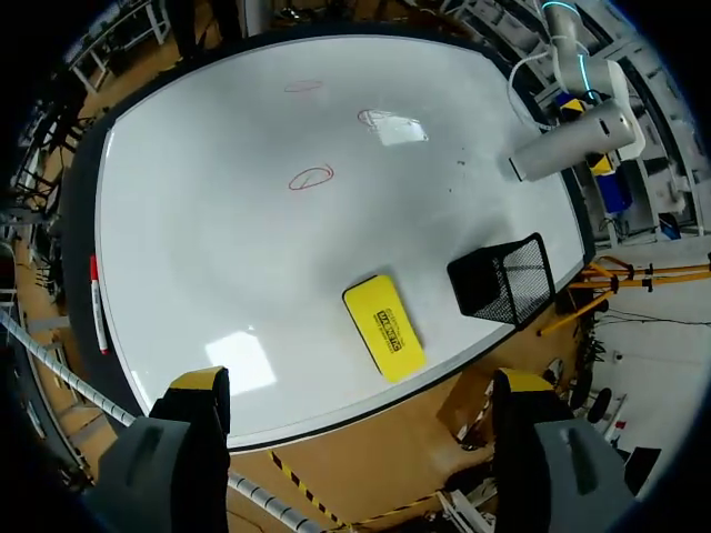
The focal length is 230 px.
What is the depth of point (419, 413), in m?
1.069
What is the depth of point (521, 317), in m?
0.182
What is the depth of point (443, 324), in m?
0.268
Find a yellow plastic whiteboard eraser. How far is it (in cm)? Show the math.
Location: (373, 304)
Edge pixels: (363, 340), (406, 318)
Size in pixels = sqrt((406 - 363)^2 + (340 - 318)^2) = 48 px
Actual size ≈ 4.9 cm
Depth = focal length * actual size / size in pixels = 230 * 4.9 / 48 = 23.5 cm
